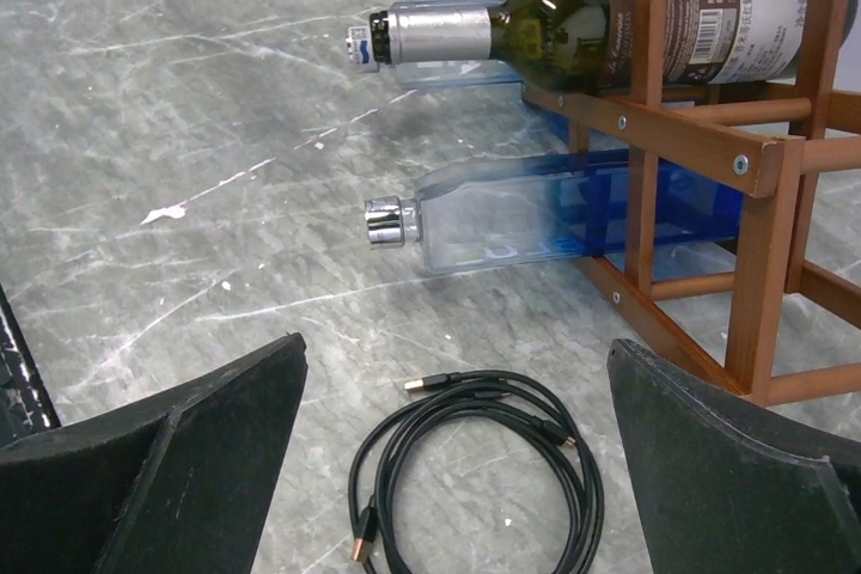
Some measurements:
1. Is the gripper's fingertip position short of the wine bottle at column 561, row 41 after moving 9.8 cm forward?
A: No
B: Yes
B
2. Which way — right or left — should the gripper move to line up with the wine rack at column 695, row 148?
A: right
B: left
A
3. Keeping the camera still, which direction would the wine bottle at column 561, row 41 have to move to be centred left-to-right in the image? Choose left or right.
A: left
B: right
A
